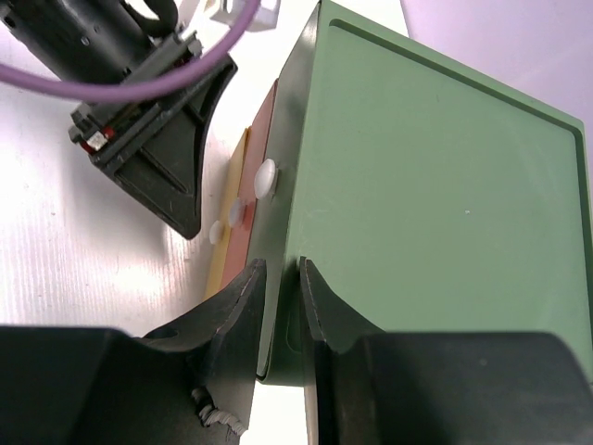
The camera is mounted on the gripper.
depth offset the spot at pixel (x=444, y=273) relative to the spot at pixel (x=430, y=388) (centimeters)	14.8
measured depth of the spot at pixel (x=107, y=84) (centimeters)	20.2
the spot at pixel (x=174, y=270) depth value (centimeters)	33.8
deeper of the spot at pixel (x=377, y=312) and the spot at pixel (x=283, y=115)	spot at pixel (x=283, y=115)
d(the spot at pixel (x=107, y=84), the spot at pixel (x=451, y=307)) (centimeters)	22.0
the spot at pixel (x=451, y=307) distance from viewpoint (centimeters)	17.8
estimated 3D distance, the spot at pixel (x=174, y=270) to the spot at pixel (x=283, y=115) (centimeters)	20.1
